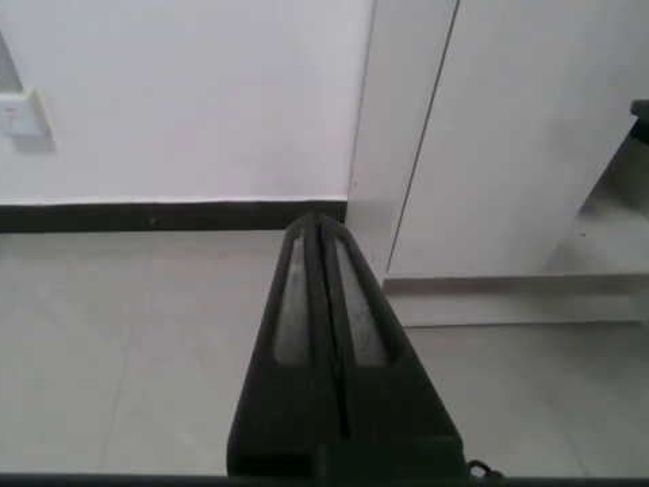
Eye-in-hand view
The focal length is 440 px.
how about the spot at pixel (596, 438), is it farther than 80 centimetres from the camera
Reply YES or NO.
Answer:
NO
